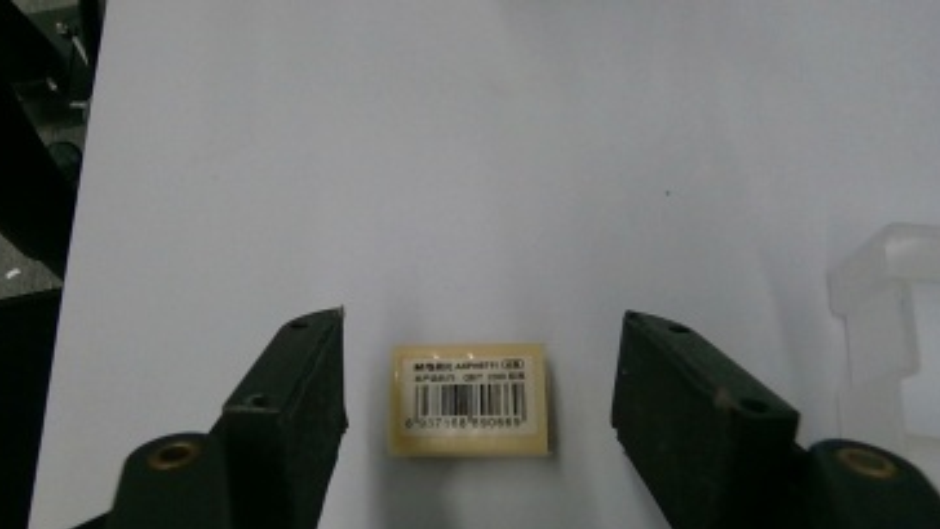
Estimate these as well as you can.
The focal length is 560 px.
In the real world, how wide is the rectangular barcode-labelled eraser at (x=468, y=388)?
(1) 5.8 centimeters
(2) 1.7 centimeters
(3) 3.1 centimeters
(3)

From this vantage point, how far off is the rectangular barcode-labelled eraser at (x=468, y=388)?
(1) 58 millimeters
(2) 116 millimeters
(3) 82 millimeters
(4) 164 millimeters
(2)

